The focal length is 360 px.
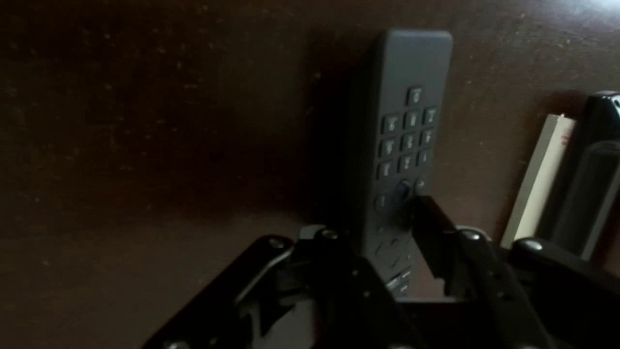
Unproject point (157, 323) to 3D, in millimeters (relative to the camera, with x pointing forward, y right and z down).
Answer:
(153, -67, 63)

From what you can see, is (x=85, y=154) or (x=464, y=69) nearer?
(x=85, y=154)

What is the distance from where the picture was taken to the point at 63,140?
0.117 m

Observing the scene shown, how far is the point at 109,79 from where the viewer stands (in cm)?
11.8

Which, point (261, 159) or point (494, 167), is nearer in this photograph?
point (261, 159)

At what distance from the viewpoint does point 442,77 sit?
0.481 feet

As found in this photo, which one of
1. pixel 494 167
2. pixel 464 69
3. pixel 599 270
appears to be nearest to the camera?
pixel 599 270

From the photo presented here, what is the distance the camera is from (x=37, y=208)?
120 millimetres

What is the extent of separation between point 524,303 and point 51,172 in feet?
0.477

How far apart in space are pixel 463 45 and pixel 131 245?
17.9 cm

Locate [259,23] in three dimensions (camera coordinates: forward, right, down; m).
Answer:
(0.133, -0.020, -0.057)

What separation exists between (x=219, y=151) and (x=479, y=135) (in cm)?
15.2

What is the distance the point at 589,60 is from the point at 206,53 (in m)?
0.245

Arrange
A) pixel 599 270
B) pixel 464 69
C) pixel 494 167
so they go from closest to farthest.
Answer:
pixel 599 270 < pixel 464 69 < pixel 494 167

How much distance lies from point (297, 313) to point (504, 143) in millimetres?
162

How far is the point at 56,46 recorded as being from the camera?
0.109 m

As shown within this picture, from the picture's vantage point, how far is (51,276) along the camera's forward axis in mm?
128

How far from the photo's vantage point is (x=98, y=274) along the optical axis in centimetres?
13.5

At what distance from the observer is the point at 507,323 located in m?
0.077

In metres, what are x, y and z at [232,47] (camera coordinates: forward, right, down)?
(0.131, -0.030, -0.048)

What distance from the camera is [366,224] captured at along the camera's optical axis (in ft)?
0.494

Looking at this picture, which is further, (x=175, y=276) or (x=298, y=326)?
(x=298, y=326)
